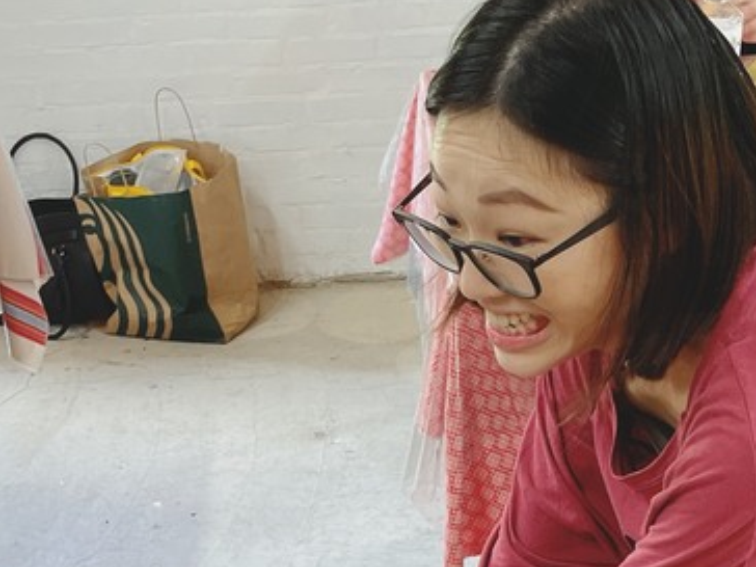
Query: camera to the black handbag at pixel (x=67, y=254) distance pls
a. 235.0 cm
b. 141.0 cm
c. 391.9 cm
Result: c
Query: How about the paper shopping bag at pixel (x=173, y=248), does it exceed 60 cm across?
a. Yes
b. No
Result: b
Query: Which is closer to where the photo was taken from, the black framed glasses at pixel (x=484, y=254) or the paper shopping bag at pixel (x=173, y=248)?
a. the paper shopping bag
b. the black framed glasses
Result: b
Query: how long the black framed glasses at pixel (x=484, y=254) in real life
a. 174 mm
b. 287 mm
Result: a
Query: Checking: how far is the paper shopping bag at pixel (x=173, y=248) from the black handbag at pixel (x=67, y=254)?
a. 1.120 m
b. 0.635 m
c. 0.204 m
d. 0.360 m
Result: c
